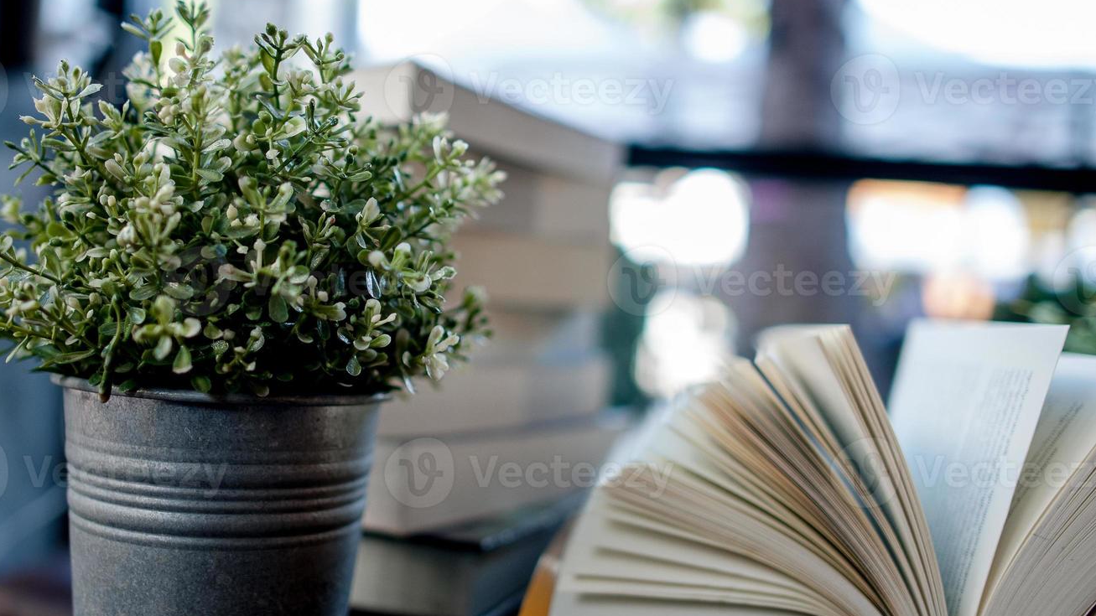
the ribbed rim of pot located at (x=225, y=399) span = 11.7 centimeters
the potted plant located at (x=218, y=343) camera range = 43.9 centimeters
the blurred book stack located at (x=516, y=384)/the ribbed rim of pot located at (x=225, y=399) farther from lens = The blurred book stack
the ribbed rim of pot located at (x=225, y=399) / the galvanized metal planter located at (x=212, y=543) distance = 5.1 centimeters
